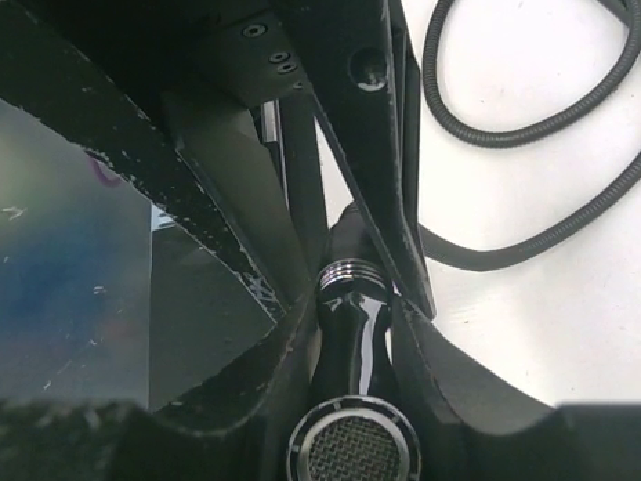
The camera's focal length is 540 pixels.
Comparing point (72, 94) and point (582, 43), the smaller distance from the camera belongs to point (72, 94).
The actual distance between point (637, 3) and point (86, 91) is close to 517 mm.
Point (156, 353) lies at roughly 460 mm from the camera.
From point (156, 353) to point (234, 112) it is 366 mm.
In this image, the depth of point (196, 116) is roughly 119 mm.
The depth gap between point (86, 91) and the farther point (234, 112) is 36 mm.
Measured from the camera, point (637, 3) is 458 mm away.
